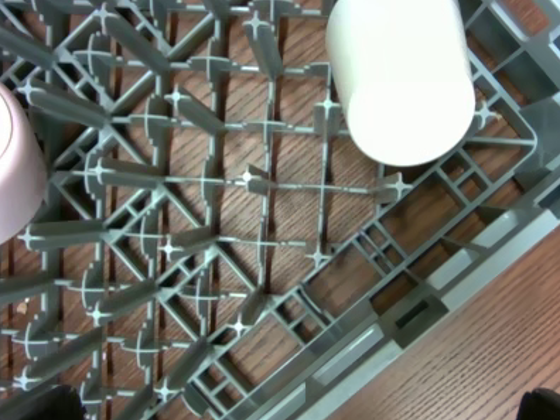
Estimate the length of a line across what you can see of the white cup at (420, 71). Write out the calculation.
Physical size ~ 6.1 cm
Opposite edges: (335, 85), (468, 64)
Size in pixels = sqrt((468 - 335)**2 + (85 - 64)**2) = 135 px
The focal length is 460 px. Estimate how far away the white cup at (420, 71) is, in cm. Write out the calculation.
Depth = focal length * physical size / size in pixels = 460 * 6.1 / 135 = 20.8 cm
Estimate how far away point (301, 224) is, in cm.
31.8
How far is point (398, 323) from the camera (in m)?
0.240
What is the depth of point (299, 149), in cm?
31.5
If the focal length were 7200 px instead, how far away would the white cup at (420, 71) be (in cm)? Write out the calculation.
Depth = focal length * physical size / size in pixels = 7200 * 6.1 / 135 = 325.3 cm
